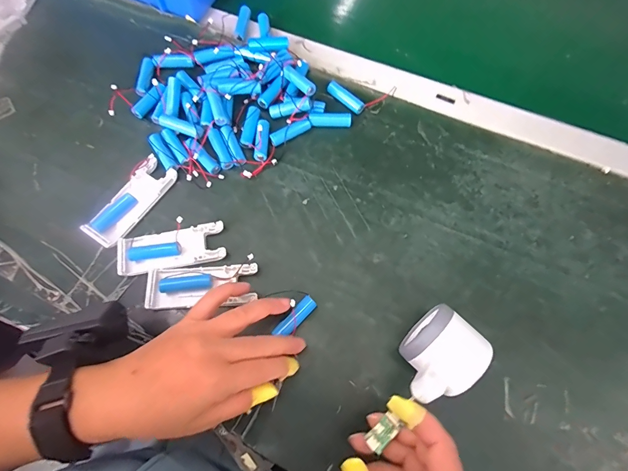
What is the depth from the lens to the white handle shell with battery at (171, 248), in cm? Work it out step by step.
Edges: (116, 267), (224, 247)
Actual span across the line of sight ≈ 11.2 cm
Apparent span = √((224 − 116)² + (267 − 247)²) = 110 px
Focal length ≈ 350 px
Depth = focal length × actual span / apparent span = 350 × 11.2 / 110 = 35.6 cm
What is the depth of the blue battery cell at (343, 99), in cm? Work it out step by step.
Edges: (328, 83), (362, 111)
Actual span across the line of sight ≈ 5.3 cm
Apparent span = √((362 − 328)² + (111 − 83)²) = 44 px
Depth = focal length × actual span / apparent span = 350 × 5.3 / 44 = 42.2 cm
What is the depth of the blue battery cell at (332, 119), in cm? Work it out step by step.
Edges: (308, 120), (351, 120)
Actual span across the line of sight ≈ 5.0 cm
Apparent span = 351 − 308 = 43 px
Depth = focal length × actual span / apparent span = 350 × 5.0 / 43 = 40.7 cm
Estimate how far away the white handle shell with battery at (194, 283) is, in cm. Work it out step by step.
Edges: (144, 303), (256, 295)
Actual span across the line of sight ≈ 11.1 cm
Apparent span = √((256 − 144)² + (303 − 295)²) = 112 px
Depth = focal length × actual span / apparent span = 350 × 11.1 / 112 = 34.7 cm
